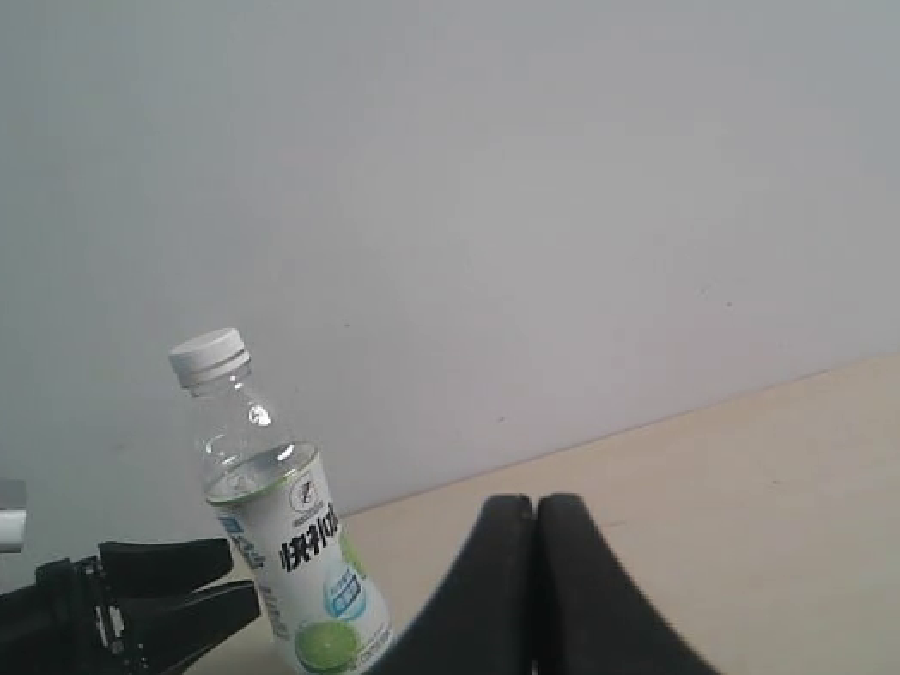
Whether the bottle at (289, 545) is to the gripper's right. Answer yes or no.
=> No.
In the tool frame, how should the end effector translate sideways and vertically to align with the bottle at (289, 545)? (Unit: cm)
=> Left: 12.9 centimetres, down: 20.6 centimetres.
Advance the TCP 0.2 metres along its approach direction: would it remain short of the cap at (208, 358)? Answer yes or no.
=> Yes.
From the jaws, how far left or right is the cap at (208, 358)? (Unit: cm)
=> Left: 16.4 centimetres.
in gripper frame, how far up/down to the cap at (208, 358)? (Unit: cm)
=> Down: 9.9 centimetres.
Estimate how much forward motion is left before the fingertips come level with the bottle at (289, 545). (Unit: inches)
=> 11.7 inches.
